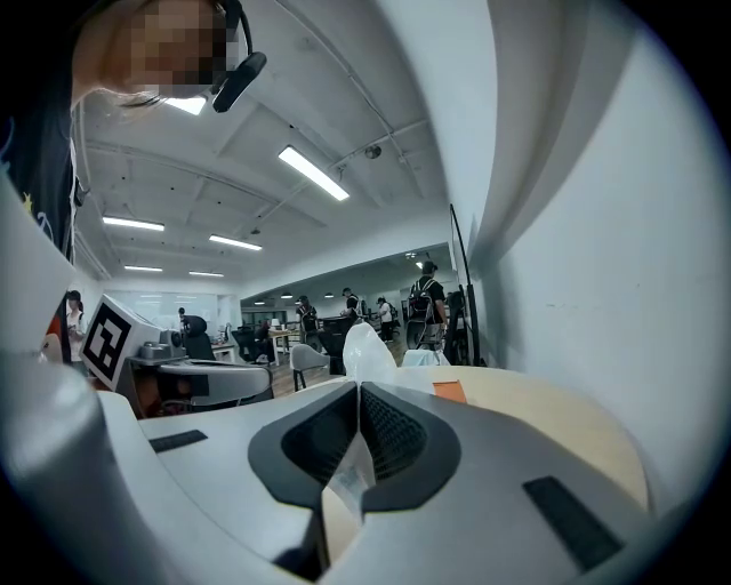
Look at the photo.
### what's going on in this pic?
A gripper's dark jaws are closed on a translucent white plastic-like item over a light round-edged table, with a person leaning in at the upper left and other people around a large office-like room behind.

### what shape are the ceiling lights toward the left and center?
They're long, thin rectangles.

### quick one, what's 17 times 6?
17 times 6 is 102.

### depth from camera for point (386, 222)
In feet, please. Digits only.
11.4

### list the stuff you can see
Gripper jaws, a translucent white item, a light tabletop, a small orange item, a black-and-white marker, chairs, people, ceiling lights and a white wall.

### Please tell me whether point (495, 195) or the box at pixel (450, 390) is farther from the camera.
point (495, 195)

